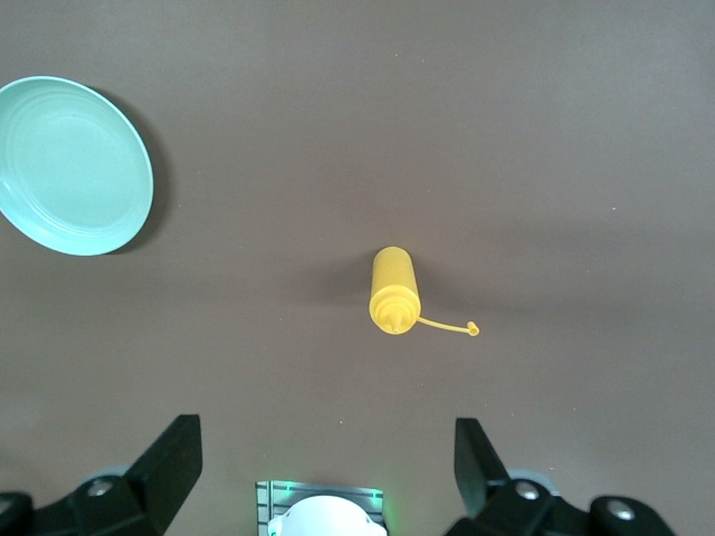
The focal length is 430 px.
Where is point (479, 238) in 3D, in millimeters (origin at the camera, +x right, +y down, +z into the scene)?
(143, -38, 518)

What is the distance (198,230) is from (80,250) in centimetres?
14.3

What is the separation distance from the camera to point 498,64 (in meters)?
0.454

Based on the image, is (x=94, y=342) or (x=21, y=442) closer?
(x=94, y=342)

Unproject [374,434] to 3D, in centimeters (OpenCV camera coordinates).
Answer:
(2.1, 23.9, 62.5)

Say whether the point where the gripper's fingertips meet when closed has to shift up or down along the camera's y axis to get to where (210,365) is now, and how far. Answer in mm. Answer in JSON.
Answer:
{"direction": "down", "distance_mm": 73}

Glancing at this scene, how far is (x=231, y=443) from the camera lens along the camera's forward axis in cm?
64.0

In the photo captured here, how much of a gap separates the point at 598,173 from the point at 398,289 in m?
0.282

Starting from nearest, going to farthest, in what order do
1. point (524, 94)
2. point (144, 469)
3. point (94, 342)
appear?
1. point (144, 469)
2. point (524, 94)
3. point (94, 342)

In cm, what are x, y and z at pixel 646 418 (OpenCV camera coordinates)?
(39.9, 20.7, 59.7)

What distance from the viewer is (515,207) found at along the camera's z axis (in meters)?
0.504

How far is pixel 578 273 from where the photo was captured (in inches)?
20.76

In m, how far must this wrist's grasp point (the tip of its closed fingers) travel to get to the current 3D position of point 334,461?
0.533

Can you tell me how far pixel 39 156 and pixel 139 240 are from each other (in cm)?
14.2

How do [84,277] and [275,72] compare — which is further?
[84,277]

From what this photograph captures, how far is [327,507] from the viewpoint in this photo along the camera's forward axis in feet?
2.119

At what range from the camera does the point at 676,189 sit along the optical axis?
19.31 inches

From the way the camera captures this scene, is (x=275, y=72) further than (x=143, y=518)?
Yes

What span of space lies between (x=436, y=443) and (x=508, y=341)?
0.191 m

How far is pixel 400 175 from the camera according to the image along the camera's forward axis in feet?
1.634

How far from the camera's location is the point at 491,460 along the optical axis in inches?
4.65

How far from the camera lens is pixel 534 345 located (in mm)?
564

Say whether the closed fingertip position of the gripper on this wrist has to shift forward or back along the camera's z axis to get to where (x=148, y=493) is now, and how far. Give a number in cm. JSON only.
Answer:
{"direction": "back", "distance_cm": 5.0}

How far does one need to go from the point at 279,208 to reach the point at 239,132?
9.6 cm

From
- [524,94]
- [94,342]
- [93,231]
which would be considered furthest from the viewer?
[94,342]

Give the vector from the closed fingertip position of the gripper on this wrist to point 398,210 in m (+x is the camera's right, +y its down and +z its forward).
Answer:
(0.056, -0.130, 0.348)

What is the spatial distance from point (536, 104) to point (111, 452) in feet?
2.485
